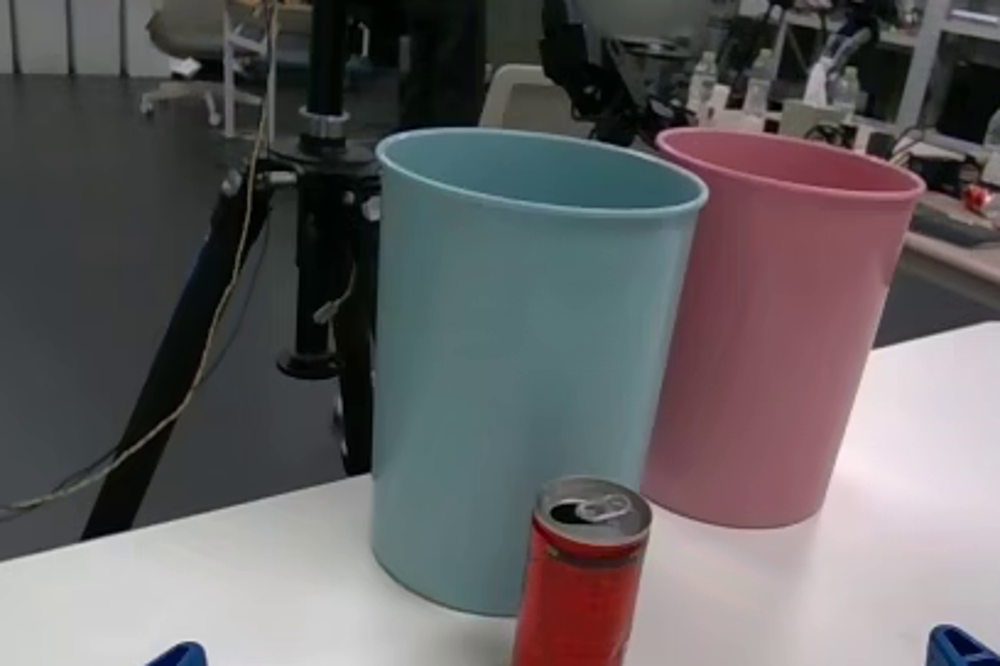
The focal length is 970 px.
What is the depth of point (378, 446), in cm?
51.2
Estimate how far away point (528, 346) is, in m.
0.435
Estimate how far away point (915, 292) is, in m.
3.599
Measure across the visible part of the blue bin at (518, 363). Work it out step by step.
Real span ≈ 14.5 cm
Opposite edges: (376, 370), (663, 376)
Apparent span = √((663 − 376)² + (376 − 370)²) = 287 px
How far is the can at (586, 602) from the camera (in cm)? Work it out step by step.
Real span ≈ 5.0 cm
Opposite edges: (523, 593), (634, 610)
Apparent span = √((634 − 523)² + (610 − 593)²) = 112 px
Depth = focal length × real span / apparent span = 970 × 5.0 / 112 = 43.3 cm
